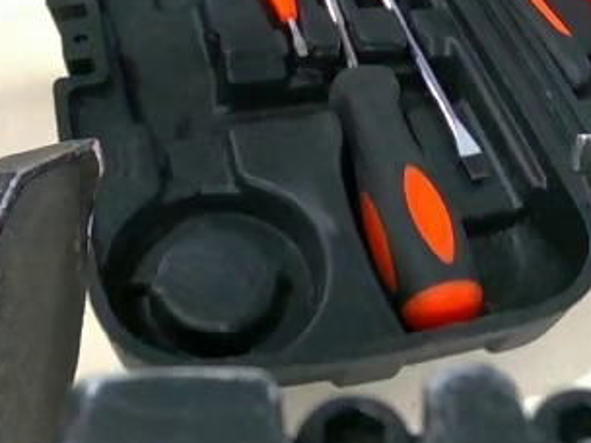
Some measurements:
### how far away is the surface at (467,329) from the camera in this shot
184 millimetres

### Which is further into the scene, the surface at (432,323) or the surface at (397,74)?
the surface at (397,74)

### Say the depth of the surface at (518,230).
225 millimetres

### Compute the depth of the surface at (218,103) in camera coordinates.
246 millimetres

### Tell me the distance between the surface at (14,206) and the surface at (518,230).
178 millimetres

### What depth would a depth sensor at the camera report for the surface at (129,61)?
253 millimetres

### Find the depth of the surface at (14,206).
72 millimetres

